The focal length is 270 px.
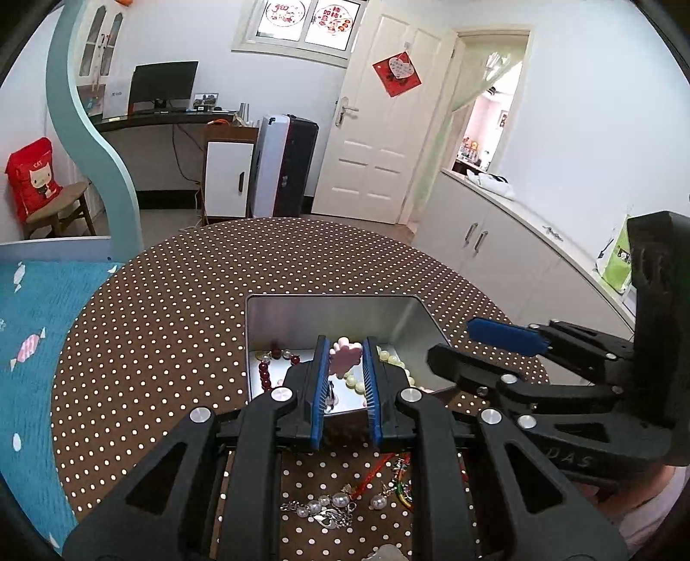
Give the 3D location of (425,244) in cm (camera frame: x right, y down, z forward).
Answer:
(43.2, -18.6, 137.1)

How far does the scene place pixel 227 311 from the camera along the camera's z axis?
0.809 feet

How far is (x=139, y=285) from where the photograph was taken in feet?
0.758

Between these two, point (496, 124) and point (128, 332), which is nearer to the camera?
point (128, 332)

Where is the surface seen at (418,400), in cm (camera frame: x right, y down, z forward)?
(2.3, 3.9, 7.6)

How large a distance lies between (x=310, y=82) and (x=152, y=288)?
203.2 cm

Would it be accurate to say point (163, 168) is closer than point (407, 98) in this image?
Yes

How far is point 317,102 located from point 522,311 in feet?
6.382

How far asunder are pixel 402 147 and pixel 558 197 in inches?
55.39

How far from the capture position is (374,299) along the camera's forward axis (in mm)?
214

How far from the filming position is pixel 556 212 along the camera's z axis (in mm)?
1039

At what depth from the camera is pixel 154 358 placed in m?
0.176

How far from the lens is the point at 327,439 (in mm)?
154

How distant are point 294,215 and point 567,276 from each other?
165.6 cm

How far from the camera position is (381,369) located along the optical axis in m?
0.094

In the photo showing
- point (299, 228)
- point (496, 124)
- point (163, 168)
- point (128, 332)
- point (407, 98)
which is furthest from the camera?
point (496, 124)

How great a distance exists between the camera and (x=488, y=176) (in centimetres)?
114.4
